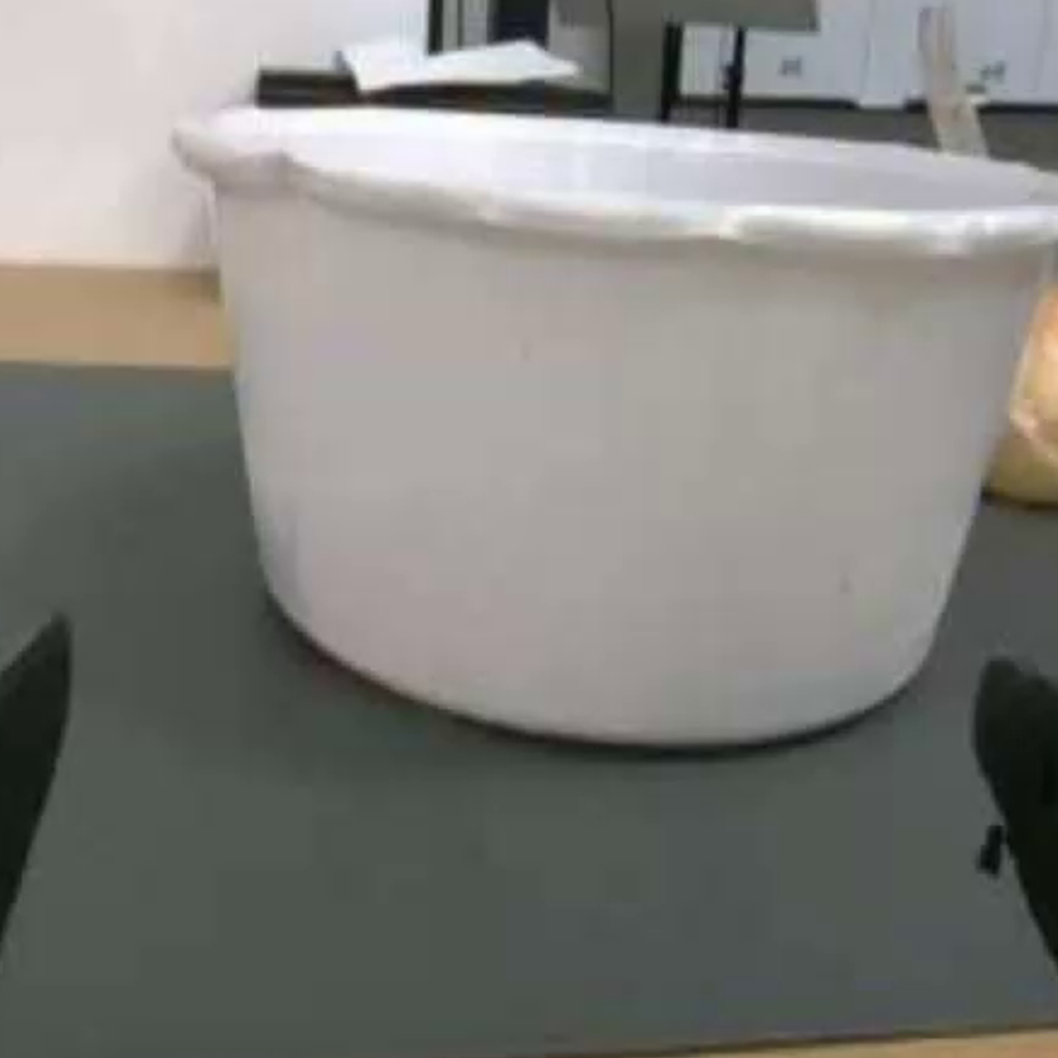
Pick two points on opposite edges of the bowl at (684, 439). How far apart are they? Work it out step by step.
Real size: about 18.4 cm
Edge pixels: (235, 400), (983, 465)
Size in pixels = sqrt((983 - 235)^2 + (465 - 400)^2) = 751 px
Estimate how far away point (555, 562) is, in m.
0.26
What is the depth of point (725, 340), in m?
0.24
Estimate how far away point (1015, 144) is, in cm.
292.5
